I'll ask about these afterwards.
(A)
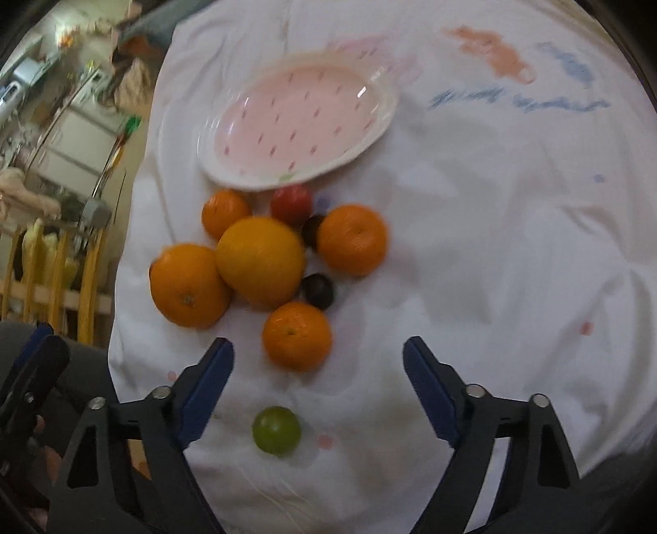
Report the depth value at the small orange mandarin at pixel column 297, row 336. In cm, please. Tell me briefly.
Depth: 13.7 cm.

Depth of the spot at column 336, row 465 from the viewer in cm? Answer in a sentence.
That's 12.3 cm.

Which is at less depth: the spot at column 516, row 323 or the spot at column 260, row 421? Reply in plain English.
The spot at column 516, row 323, by the look of it.

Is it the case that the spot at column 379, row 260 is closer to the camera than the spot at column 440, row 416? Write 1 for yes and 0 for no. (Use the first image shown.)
0

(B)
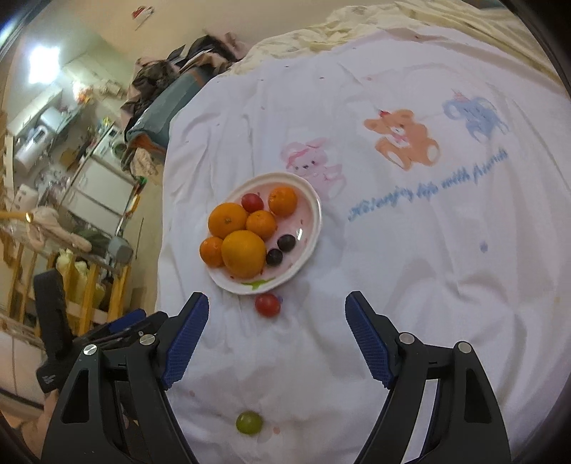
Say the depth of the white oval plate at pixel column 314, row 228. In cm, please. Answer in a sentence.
The depth is 27.6 cm.

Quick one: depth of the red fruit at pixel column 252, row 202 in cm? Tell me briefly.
About 34.3 cm.

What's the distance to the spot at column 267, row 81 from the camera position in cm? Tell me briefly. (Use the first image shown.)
Close to 23.2 cm.

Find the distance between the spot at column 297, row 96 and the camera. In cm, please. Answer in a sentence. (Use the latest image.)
The camera is 44.5 cm from the spot at column 297, row 96.

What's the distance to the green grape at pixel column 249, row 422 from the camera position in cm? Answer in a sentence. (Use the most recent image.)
I'd estimate 18.3 cm.

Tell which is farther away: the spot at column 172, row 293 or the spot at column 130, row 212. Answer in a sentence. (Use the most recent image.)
The spot at column 130, row 212 lies farther out.

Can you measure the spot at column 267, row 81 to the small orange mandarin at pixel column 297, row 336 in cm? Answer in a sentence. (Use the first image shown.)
It's about 28.4 cm.

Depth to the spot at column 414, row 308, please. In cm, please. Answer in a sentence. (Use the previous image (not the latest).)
The spot at column 414, row 308 sits about 14.5 cm away.

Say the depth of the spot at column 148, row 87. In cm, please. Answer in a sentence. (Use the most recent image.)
The spot at column 148, row 87 sits about 60.8 cm away.

